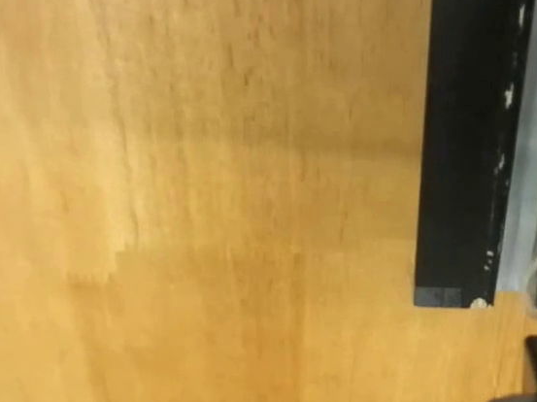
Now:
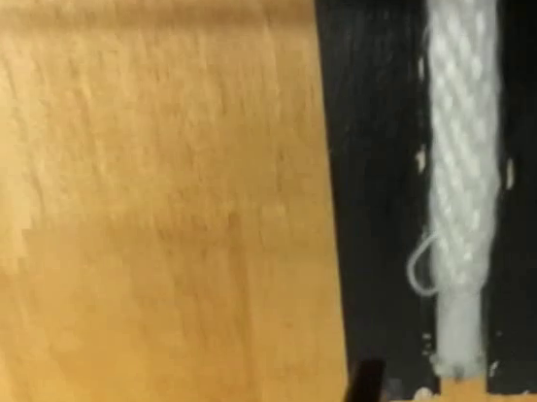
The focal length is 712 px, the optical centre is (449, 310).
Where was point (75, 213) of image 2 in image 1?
[163, 242]
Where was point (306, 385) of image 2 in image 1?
[342, 389]
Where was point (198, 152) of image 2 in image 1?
[276, 205]
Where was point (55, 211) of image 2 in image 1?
[147, 239]
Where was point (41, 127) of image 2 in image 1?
[144, 174]
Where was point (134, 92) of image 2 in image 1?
[228, 154]
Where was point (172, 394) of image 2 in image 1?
[226, 389]
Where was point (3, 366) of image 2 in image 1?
[83, 356]
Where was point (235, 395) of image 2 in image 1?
[279, 393]
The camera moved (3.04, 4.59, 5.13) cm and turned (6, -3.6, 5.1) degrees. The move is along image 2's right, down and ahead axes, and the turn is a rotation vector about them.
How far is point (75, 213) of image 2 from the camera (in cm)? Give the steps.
Same point in image 1: (163, 242)
Lens distortion: small
With the camera's turn undone = (163, 242) rotated by (-6, 3.6, -5.1) degrees = (213, 340)
Parallax in x = 213 − 75 = 138 px
Pixels from centre = 213 − 449 = -236 px
Depth = (focal length × move right − pixels from centre × move ahead) ÷ parallax = (712 × 3.04 − (-236) × 5.13) ÷ 138 = (2164.48 − (-1210.68)) ÷ 138 = 3375.16 ÷ 138 = 24.5 cm
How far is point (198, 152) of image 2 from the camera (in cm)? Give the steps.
Same point in image 1: (276, 205)
Lens distortion: small
With the camera's turn undone = (276, 205) rotated by (-6, 3.6, -5.1) degrees = (319, 295)
Parallax in y = 295 − 152 = 143 px
Pixels from centre = 295 − 310 = -15 px
Depth = (focal length × move down − pixels from centre × move ahead) ÷ parallax = (712 × 4.59 − (-15) × 5.13) ÷ 143 = (3268.08 − (-76.95)) ÷ 143 = 3345.03 ÷ 143 = 23.4 cm
